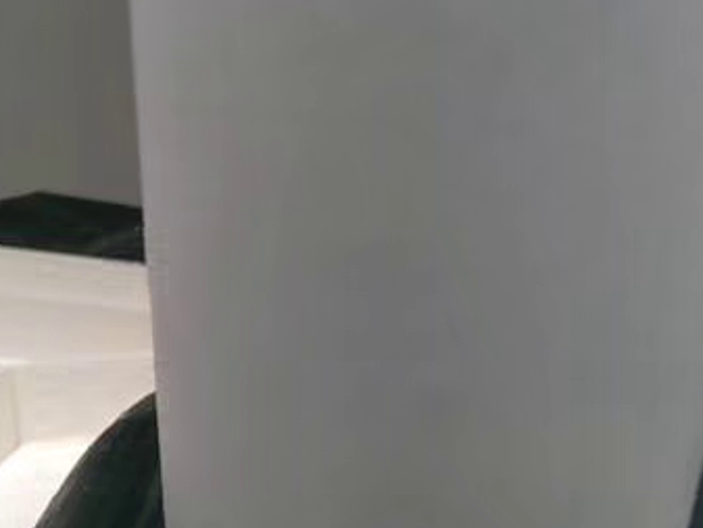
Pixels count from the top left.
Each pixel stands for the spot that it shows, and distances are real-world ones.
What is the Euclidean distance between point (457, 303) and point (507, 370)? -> Roughly 0.5 centimetres
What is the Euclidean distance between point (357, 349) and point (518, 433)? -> Roughly 1.1 centimetres
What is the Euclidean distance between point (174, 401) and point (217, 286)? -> Roughly 0.9 centimetres
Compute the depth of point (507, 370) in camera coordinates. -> Roughly 5.2 centimetres
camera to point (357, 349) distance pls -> Roughly 5.2 centimetres
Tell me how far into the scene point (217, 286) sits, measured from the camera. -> Roughly 5.4 centimetres
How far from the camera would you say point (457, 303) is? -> Roughly 5.1 centimetres
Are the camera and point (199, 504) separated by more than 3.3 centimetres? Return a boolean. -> True
